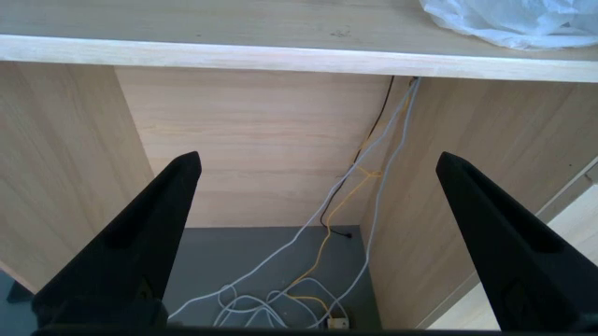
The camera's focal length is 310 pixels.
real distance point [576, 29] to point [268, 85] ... 61.6 cm.
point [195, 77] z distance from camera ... 74.1 cm.
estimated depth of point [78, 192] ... 58.9 cm.
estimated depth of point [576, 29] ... 25.0 cm.
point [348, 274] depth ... 111.9 cm.
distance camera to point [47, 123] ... 50.4 cm.
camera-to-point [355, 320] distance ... 103.4 cm.
